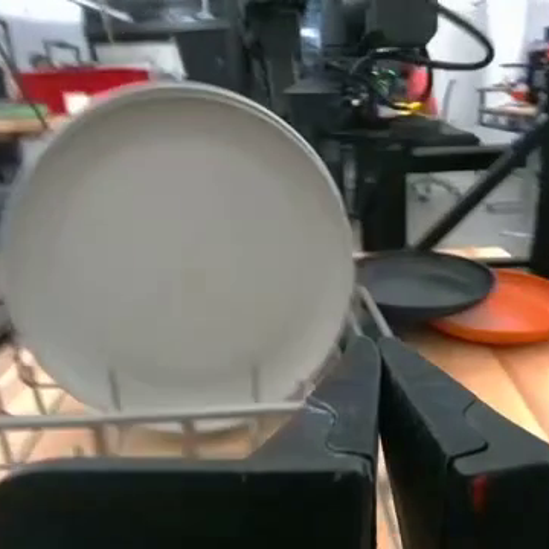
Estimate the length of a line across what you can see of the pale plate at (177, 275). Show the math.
Real span ≈ 26.6 cm
Edge pixels: (2, 255), (351, 237)
Span in pixels = √((351 - 2)² + (255 - 237)²) = 349 px
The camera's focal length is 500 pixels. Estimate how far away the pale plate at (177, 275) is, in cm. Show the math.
Depth = focal length × real span / span in pixels = 500 × 26.6 / 349 = 38.1 cm
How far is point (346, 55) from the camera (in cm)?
45.8
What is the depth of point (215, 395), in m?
0.413
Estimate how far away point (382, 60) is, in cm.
45.2
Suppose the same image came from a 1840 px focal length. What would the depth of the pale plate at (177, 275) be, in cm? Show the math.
Depth = focal length × real span / span in pixels = 1840 × 26.6 / 349 = 140.2 cm
